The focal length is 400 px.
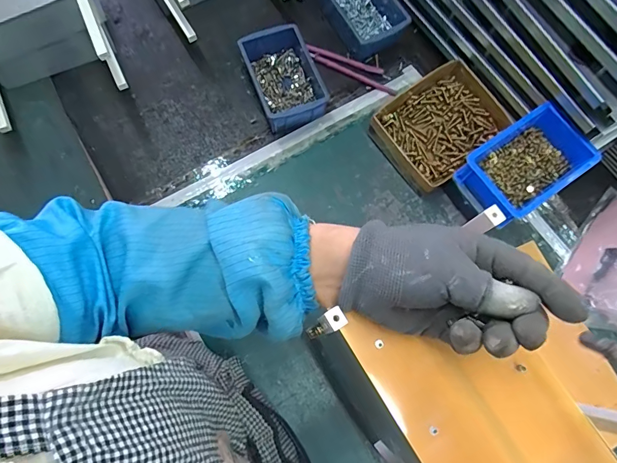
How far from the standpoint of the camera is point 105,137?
59.9 cm

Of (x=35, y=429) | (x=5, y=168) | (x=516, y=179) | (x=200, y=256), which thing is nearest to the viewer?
(x=35, y=429)

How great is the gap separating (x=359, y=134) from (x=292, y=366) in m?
0.355

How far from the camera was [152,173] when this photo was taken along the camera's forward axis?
591mm

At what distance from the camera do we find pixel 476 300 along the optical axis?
0.797ft

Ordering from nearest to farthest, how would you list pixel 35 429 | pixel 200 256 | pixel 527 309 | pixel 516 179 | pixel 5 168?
pixel 35 429, pixel 527 309, pixel 200 256, pixel 516 179, pixel 5 168

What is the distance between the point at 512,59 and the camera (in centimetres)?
57.3

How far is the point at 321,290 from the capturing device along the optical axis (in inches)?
11.00

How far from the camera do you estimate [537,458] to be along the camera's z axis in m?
0.279

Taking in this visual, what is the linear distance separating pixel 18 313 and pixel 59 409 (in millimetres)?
65

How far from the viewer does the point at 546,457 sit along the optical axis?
279 mm

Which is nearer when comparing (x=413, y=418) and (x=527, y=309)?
(x=527, y=309)

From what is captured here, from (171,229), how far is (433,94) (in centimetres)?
48.9

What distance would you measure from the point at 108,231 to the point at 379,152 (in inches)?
16.73

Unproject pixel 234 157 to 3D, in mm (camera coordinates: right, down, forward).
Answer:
(-110, -110, 596)

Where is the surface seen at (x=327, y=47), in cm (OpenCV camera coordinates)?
(3.1, -31.1, 67.3)

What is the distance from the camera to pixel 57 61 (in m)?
0.609

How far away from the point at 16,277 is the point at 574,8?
597 millimetres

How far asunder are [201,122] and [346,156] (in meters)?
0.228

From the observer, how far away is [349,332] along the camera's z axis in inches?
11.51

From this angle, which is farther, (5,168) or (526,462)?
(5,168)

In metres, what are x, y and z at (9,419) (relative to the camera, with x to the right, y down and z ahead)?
(-0.124, 0.078, 0.165)
